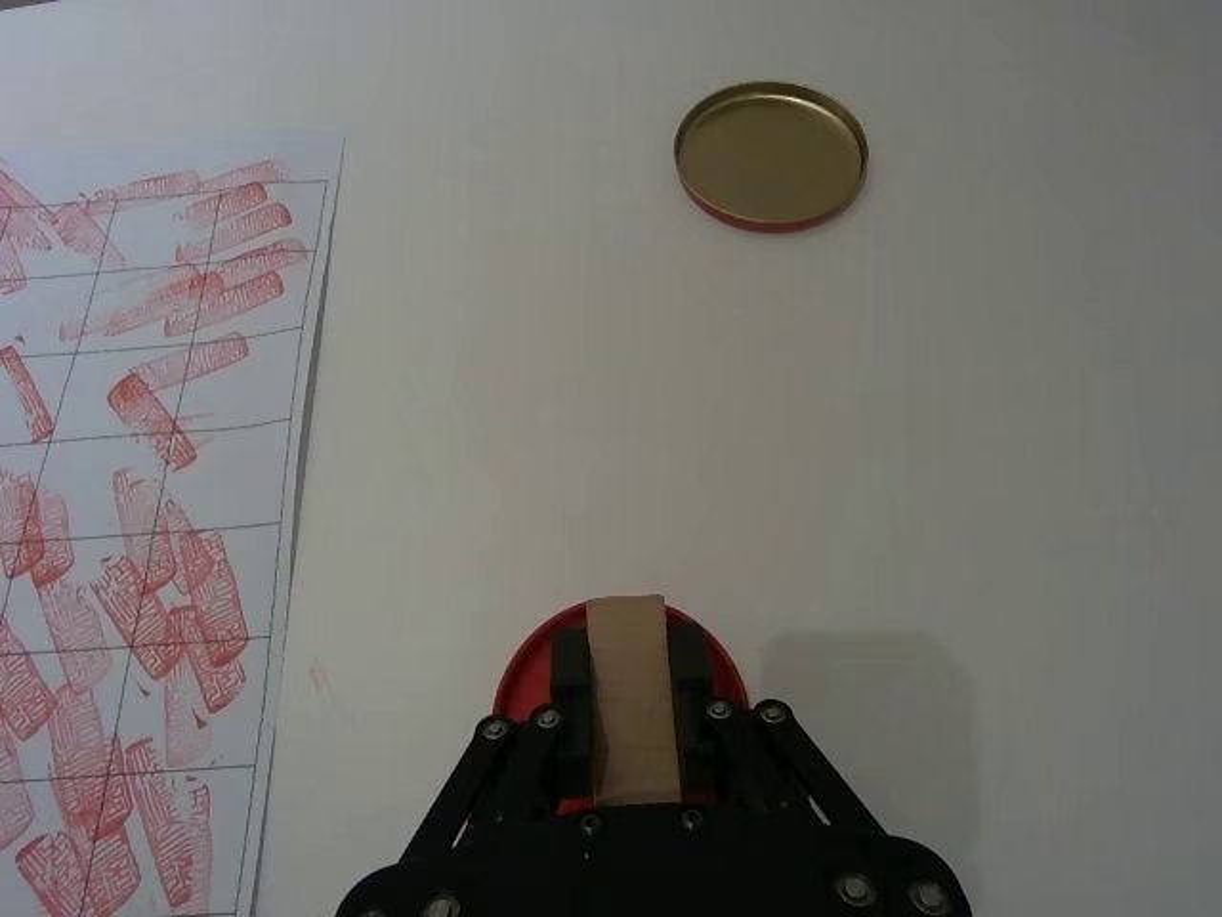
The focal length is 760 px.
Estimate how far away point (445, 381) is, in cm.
23.7
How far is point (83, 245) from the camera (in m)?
0.263
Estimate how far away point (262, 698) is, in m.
0.202
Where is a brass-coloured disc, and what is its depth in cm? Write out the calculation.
Pixel: (770, 153)
Edge pixels: (676, 156), (867, 156)
Apparent size = 867 − 676 = 191 px
True size ≈ 6.6 cm
Distance = focal length × true size ÷ apparent size = 760 × 6.6 ÷ 191 = 26.3 cm
